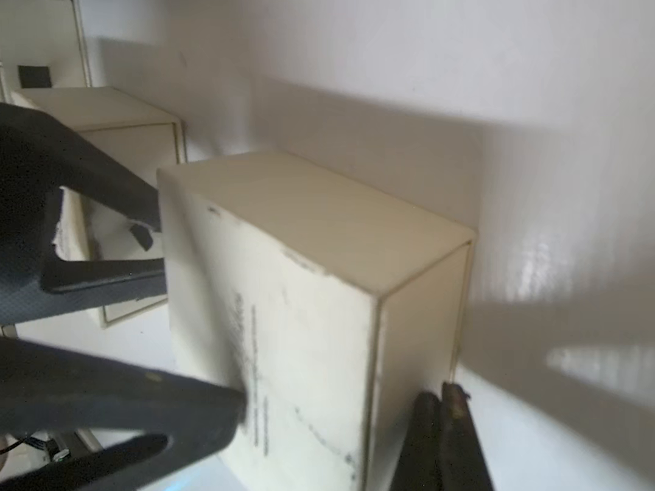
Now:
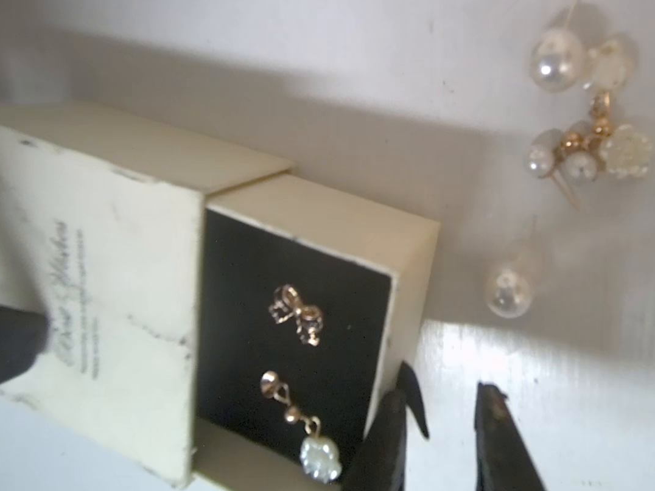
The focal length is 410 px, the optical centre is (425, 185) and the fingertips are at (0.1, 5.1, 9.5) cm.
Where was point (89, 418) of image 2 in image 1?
[263, 489]
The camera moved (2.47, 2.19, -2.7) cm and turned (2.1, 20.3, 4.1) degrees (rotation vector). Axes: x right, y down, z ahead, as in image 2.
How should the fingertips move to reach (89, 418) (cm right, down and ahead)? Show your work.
Match in image 1: (263, 489)
Lens distortion: small
With the camera's turn undone = (263, 489) rotated by (-2.1, -20.3, -4.1) degrees = (80, 611)
Disparity in y = 611 - 418 = 193 px
Pixels from centre = 611 - 185 = 426 px
Depth = (focal length · move down - pixels from centre · move ahead) / disparity = (410 · 2.19 - 426 · (-2.7)) / 193 = (897.9 - (-1150.2)) / 193 = 2048.1 / 193 = 10.6 cm
Right of the camera ≈ -8.7 cm
Down from the camera ≈ 5.6 cm
Offset = (right, down, depth) - fingertips = (-8.7, 5.6, 10.6) - (0.1, 5.1, 9.5) = (-8.8, 0.5, 1.1) cm
Between the fingers? no
